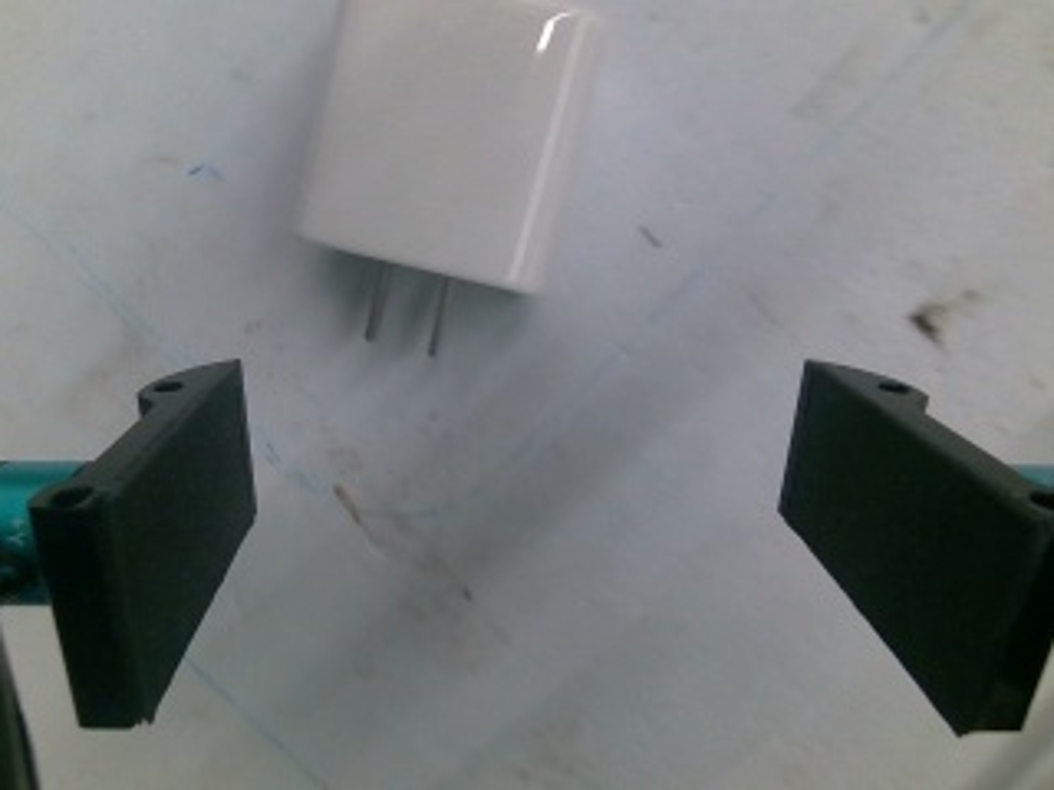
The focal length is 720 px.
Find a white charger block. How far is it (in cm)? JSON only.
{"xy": [462, 74], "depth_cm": 12.2}
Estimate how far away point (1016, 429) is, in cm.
14.4
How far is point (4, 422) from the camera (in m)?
0.16
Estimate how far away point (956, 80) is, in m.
0.14
